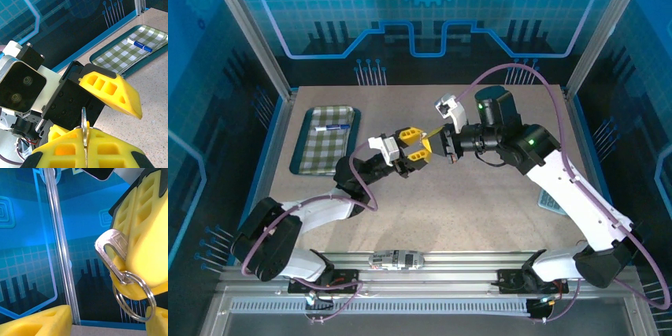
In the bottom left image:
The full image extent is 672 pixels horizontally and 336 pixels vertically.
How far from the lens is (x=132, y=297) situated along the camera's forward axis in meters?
0.07

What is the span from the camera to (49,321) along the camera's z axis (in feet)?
0.24

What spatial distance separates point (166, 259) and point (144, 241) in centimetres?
1.1

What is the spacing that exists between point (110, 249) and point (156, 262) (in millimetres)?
20

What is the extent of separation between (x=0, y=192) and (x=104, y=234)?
68.0 centimetres

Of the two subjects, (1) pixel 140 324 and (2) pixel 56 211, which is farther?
(2) pixel 56 211

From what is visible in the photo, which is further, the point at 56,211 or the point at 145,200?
the point at 56,211

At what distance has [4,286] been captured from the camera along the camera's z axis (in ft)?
2.03

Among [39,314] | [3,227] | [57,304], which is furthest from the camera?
[57,304]

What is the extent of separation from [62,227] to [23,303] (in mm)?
382

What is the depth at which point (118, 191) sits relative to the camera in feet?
2.27

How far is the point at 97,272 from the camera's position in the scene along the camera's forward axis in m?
0.80

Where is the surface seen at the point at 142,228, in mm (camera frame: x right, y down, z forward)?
(24, -10, 69)

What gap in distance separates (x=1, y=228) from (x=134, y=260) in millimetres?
652

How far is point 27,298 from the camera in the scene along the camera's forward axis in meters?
0.69

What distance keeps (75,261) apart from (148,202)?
0.78m

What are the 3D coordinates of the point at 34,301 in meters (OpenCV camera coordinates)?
(-0.195, 0.201, 0.716)

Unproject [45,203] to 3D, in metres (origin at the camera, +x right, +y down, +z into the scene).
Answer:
(-0.178, -0.223, 0.819)

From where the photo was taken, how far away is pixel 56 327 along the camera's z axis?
0.07 meters

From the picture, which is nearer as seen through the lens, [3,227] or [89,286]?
[3,227]

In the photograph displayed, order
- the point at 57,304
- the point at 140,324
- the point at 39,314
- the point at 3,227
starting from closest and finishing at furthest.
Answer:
the point at 39,314 → the point at 3,227 → the point at 140,324 → the point at 57,304

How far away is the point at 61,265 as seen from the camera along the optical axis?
0.85 m

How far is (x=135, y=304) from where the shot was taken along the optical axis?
717 mm
